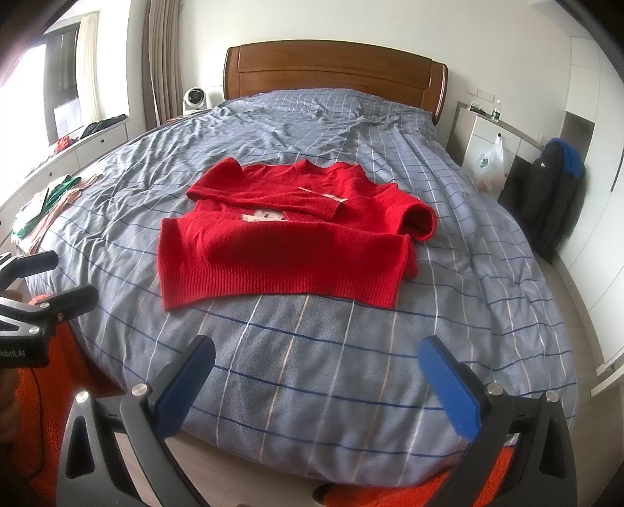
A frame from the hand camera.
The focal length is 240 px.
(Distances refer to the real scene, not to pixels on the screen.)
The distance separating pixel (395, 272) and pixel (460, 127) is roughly 181.3 centimeters.
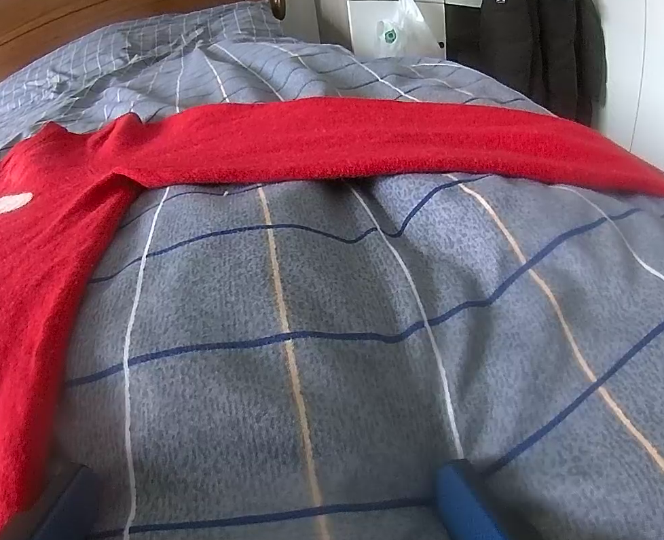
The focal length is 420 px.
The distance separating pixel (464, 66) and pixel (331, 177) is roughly 27.0 centimeters.
